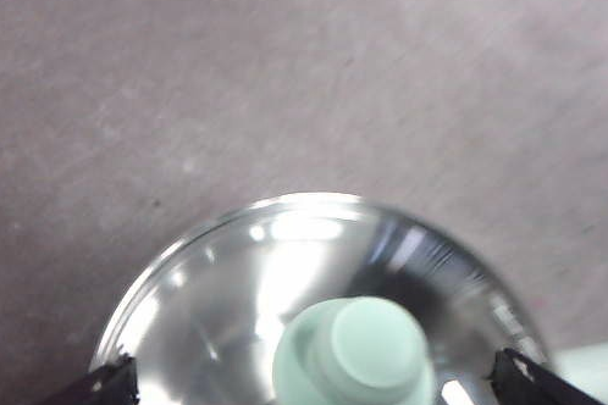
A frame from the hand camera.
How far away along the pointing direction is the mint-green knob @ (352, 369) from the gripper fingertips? Around 2.0 cm
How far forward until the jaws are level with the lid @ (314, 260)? Around 10.3 cm
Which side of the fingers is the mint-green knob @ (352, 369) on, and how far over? Right 0.8 cm
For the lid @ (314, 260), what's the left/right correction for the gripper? Left 0.2 cm
